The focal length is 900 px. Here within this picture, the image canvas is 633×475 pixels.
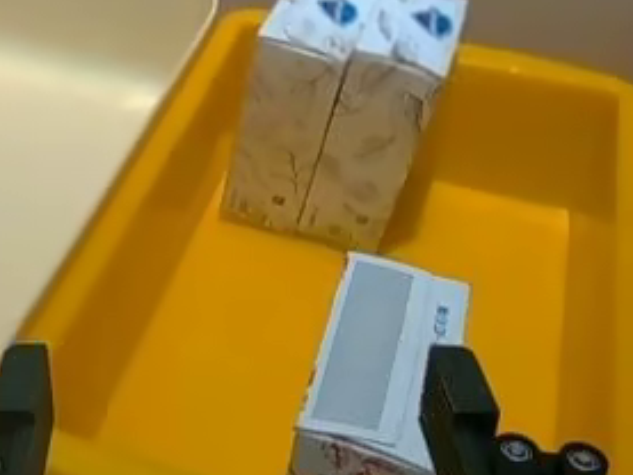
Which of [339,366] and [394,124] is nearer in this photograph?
[339,366]

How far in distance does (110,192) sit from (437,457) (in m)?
0.174

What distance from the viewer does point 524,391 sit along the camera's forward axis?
1.173 ft

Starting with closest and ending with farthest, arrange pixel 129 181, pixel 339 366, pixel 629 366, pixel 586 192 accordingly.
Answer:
pixel 339 366, pixel 629 366, pixel 129 181, pixel 586 192

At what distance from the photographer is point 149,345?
1.141 feet

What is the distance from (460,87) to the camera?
39.7cm

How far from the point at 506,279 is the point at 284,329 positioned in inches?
3.92

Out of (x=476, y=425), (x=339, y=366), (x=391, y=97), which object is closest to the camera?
(x=476, y=425)

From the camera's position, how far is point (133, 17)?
1.444 ft

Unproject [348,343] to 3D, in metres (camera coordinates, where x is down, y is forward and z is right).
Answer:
(0.027, 0.232, 0.007)

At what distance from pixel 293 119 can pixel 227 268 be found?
0.072 meters

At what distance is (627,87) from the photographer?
15.15 inches

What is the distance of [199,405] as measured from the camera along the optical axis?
33.3 centimetres

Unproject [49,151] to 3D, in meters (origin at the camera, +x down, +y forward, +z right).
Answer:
(-0.042, 0.426, -0.131)

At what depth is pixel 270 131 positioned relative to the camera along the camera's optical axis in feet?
1.174

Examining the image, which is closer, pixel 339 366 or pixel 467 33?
pixel 339 366

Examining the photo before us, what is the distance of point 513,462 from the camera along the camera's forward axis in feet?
0.505

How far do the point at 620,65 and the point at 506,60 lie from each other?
5.4 centimetres

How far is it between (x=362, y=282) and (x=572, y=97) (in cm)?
18.4

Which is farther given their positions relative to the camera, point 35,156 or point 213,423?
point 35,156

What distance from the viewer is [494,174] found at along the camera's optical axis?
1.388 feet

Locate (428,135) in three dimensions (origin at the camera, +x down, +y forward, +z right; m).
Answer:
(-0.047, 0.418, 0.049)

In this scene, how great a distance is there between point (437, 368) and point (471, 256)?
0.784 ft
